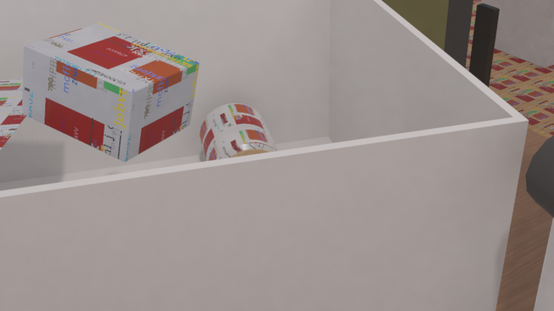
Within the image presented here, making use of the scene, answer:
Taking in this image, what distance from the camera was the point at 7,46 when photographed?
28.93 inches

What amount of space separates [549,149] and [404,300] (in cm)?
15.3

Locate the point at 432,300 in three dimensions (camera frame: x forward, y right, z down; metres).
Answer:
(0.505, 0.112, 0.105)

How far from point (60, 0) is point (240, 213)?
409 mm

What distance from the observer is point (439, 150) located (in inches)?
17.35

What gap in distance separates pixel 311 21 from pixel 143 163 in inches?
10.26

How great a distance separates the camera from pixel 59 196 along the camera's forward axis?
1.288 ft

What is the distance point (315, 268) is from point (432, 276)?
0.090m

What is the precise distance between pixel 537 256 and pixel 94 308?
0.434 meters

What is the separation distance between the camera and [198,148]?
849mm

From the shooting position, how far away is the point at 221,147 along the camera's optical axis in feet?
2.392

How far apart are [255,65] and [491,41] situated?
77.19 inches

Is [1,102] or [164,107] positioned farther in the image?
[1,102]

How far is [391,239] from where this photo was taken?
0.467 m

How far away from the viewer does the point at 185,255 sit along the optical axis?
17.05 inches

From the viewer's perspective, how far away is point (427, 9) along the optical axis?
2.310m

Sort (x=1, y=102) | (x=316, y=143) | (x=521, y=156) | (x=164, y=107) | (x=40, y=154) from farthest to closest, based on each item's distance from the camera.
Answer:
(x=316, y=143) → (x=40, y=154) → (x=1, y=102) → (x=164, y=107) → (x=521, y=156)

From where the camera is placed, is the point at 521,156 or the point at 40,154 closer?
the point at 521,156

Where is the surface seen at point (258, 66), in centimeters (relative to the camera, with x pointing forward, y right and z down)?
(81.5, -2.1, -10.3)

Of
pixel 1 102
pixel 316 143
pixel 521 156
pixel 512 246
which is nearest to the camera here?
pixel 521 156

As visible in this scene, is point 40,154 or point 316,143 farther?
point 316,143

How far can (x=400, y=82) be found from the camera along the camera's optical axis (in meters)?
0.628

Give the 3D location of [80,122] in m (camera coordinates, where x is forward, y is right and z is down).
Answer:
(0.539, -0.151, -0.025)
